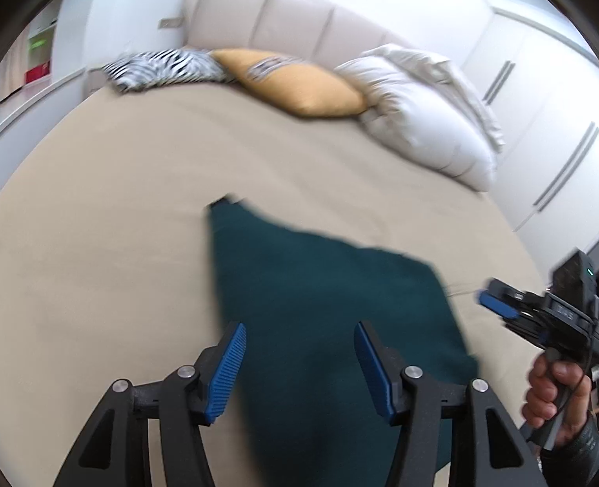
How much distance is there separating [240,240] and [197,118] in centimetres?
30.2

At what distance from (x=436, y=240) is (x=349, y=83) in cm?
63.6

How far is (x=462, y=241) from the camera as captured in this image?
42.7 centimetres

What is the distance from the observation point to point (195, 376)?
2.72 inches

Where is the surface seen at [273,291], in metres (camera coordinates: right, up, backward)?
(-0.020, -0.036, -0.174)

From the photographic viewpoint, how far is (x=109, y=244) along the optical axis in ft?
0.540

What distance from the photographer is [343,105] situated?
0.587 metres

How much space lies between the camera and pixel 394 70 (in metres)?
0.570

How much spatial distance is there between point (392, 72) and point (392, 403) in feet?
2.696

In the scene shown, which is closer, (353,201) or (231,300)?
(231,300)

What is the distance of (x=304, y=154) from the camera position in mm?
385

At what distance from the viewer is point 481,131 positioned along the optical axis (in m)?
0.580

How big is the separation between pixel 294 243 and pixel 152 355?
0.150m

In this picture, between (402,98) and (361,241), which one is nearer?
(361,241)

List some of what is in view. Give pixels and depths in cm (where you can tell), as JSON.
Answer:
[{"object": "yellow pillow", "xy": [299, 84], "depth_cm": 47.2}, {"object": "dark teal garment", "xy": [322, 304], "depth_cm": 17.8}, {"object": "white pillow", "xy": [424, 116], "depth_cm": 50.8}, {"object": "beige bed sheet", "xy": [122, 210], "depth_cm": 19.1}, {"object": "padded headboard", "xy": [280, 21]}, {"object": "zebra-print pillow", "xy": [166, 67]}]

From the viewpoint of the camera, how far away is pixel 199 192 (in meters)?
0.243

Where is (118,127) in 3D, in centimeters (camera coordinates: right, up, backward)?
(-29.4, 19.6, -27.3)

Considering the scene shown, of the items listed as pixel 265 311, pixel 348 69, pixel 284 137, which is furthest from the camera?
pixel 348 69
